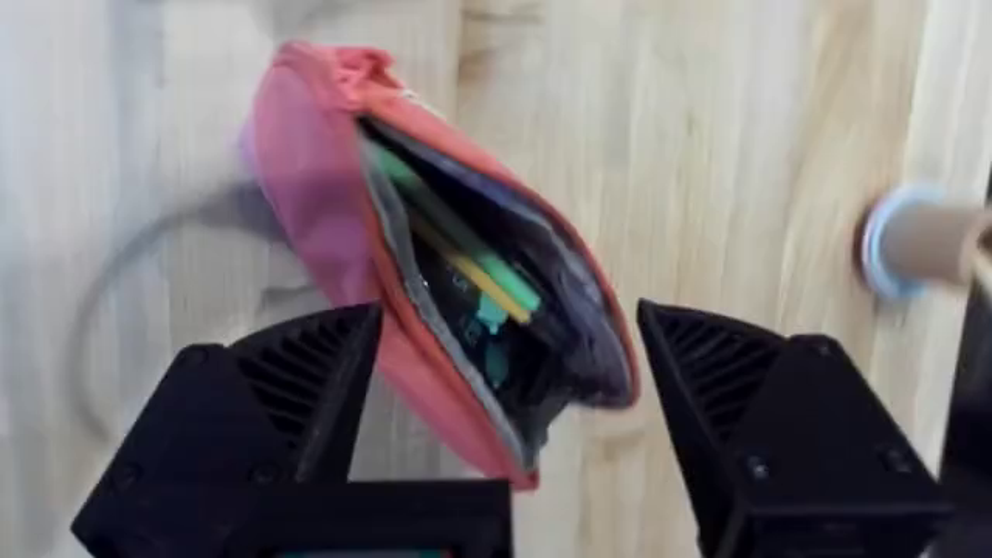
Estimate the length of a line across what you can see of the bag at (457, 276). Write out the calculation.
Physical size: about 21.8 cm
Endpoints: (274, 62), (566, 404)
Size in pixels = sqrt((566 - 274)^2 + (404 - 62)^2) = 450 px
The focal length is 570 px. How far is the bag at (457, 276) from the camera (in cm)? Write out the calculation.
Distance = focal length * physical size / size in pixels = 570 * 21.8 / 450 = 27.6 cm
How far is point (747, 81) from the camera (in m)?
0.350
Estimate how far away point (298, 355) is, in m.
0.153
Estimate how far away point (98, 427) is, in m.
0.279
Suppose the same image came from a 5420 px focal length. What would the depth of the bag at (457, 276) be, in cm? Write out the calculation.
Distance = focal length * physical size / size in pixels = 5420 * 21.8 / 450 = 262.6 cm
